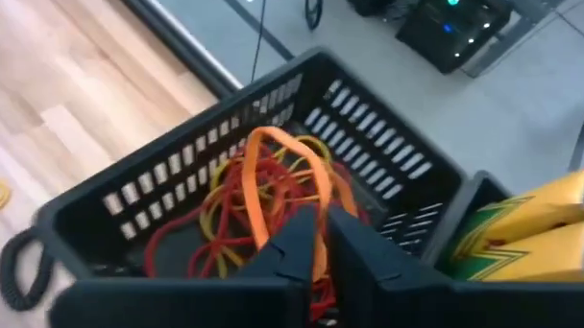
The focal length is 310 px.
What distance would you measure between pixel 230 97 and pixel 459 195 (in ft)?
0.405

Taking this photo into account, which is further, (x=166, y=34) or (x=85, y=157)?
(x=166, y=34)

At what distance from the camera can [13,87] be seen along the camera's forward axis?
0.976 ft

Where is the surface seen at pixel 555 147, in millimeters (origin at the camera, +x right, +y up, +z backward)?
(1830, 116, -2108)

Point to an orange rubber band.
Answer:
(279,152)

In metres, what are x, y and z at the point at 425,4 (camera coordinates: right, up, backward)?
(0.838, 1.006, -1.924)

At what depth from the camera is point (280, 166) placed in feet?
0.554

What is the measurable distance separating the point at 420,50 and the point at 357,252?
234.1cm

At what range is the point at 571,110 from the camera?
7.961 ft

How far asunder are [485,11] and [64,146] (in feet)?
7.200

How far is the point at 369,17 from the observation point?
2.132 meters

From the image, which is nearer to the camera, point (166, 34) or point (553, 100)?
point (166, 34)

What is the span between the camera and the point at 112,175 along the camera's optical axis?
110 millimetres

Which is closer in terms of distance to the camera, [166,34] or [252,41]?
[166,34]

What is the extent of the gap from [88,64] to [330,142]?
294mm

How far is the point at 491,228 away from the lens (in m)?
0.137

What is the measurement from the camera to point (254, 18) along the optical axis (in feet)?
5.736

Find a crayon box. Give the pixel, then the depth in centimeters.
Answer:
[538, 227], 12.5 centimeters

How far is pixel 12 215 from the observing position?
0.819ft
